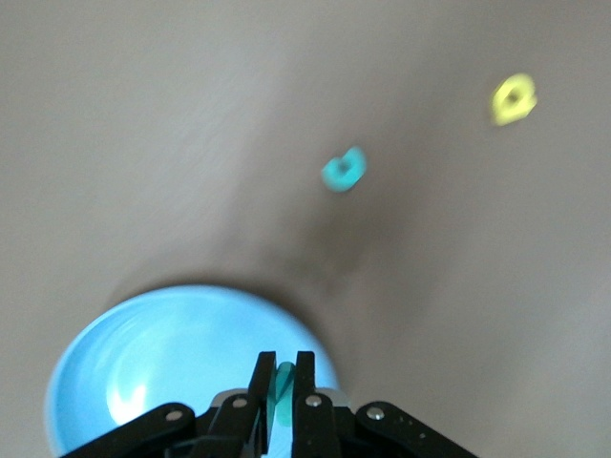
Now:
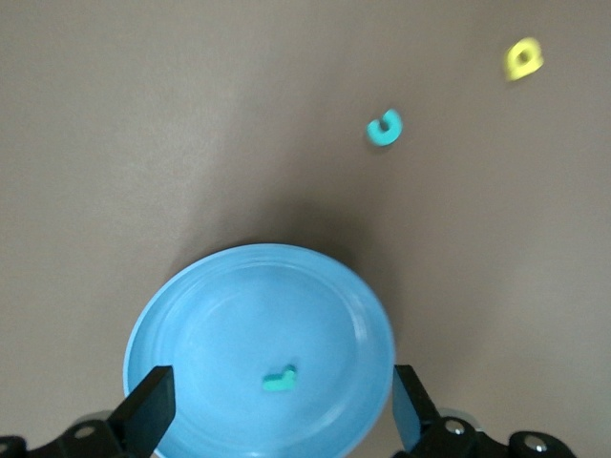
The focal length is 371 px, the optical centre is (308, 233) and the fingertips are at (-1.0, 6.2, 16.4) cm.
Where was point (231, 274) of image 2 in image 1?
[167, 312]
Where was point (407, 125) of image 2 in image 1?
[371, 166]
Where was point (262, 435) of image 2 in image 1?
out of view
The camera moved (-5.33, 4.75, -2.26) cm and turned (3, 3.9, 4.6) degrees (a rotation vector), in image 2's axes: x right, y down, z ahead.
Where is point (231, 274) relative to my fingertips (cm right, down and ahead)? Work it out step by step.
In image 1: (167, 312)
Lens distortion: small
Without the rotation = (167, 312) rotated by (-3, -3.9, -4.6) degrees = (143, 348)
Parallax in x = 143 - 231 = -88 px
Pixels from centre = 143 - 308 = -165 px
Depth = (focal length * move right - pixels from centre * move ahead) / parallax = (371 * (-5.33) - (-165) * (-2.26)) / (-88) = (-1977.43 - 372.9) / (-88) = -2350.33 / (-88) = 26.7 cm
Right of the camera = (x - centre x) * depth / focal length = (231 - 308) * 26.7 / 371 = -5.5 cm
Down from the camera = (y - centre y) * depth / focal length = (274 - 233) * 26.7 / 371 = 3.0 cm
Offset = (right, down, depth) - fingertips = (-5.5, 3.0, 26.7) - (-1.0, 6.2, 16.4) = (-4.5, -3.2, 10.3) cm
Is that point where the fingertips would close? no
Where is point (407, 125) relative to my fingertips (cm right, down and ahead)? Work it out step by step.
In image 1: (371, 166)
Lens distortion: small
Without the rotation = (371, 166) rotated by (-3, -3.9, -4.6) degrees = (340, 183)
Parallax in x = 340 - 407 = -67 px
Pixels from centre = 340 - 308 = 32 px
Depth = (focal length * move right - pixels from centre * move ahead) / parallax = (371 * (-5.33) - 32 * (-2.26)) / (-67) = (-1977.43 - (-72.32)) / (-67) = -1905.11 / (-67) = 28.4 cm
Right of the camera = (x - centre x) * depth / focal length = (407 - 308) * 28.4 / 371 = 7.6 cm
Down from the camera = (y - centre y) * depth / focal length = (125 - 233) * 28.4 / 371 = -8.3 cm
Offset = (right, down, depth) - fingertips = (7.6, -8.3, 28.4) - (-1.0, 6.2, 16.4) = (8.6, -14.5, 12.0) cm
Is that point where the fingertips would close? no
